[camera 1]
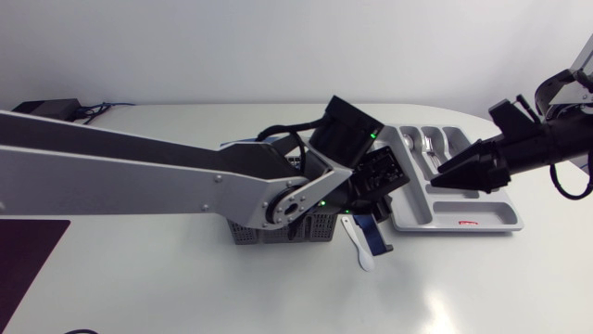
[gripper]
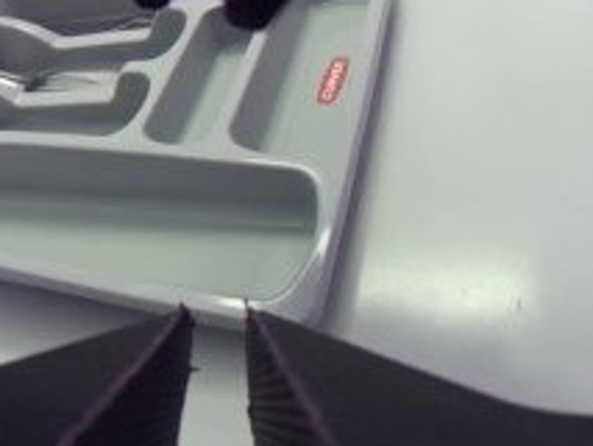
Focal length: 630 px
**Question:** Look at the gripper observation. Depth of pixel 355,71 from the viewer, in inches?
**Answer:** 13.6 in

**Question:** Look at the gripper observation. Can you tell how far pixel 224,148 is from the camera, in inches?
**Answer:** 12.6 in

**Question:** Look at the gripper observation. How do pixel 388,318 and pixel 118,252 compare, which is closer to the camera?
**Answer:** Pixel 388,318

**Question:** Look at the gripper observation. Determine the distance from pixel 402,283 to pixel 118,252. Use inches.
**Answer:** 6.3 in

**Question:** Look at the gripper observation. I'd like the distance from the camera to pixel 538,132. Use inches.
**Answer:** 12.9 in

